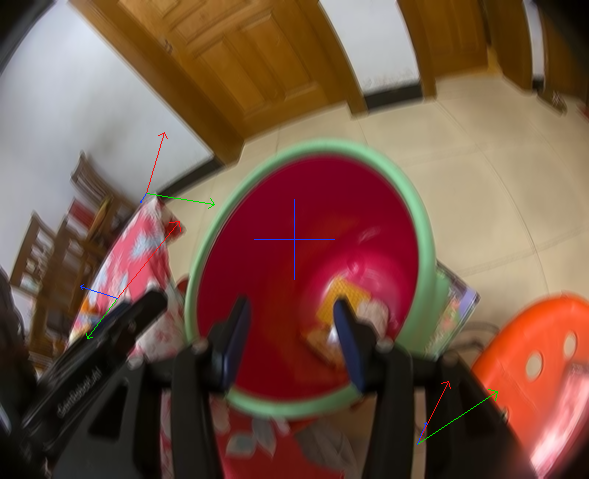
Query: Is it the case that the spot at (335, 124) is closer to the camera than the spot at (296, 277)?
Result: no
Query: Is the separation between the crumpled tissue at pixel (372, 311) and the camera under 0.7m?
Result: yes
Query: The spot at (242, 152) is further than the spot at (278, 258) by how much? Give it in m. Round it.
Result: approx. 1.12m
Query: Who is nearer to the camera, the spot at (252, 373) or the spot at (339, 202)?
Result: the spot at (252, 373)
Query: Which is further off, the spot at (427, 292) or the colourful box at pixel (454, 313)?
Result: the colourful box at pixel (454, 313)
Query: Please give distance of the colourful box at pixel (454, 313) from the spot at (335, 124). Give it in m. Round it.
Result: approx. 1.16m
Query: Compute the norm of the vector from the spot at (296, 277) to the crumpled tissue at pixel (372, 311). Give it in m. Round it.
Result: approx. 0.14m
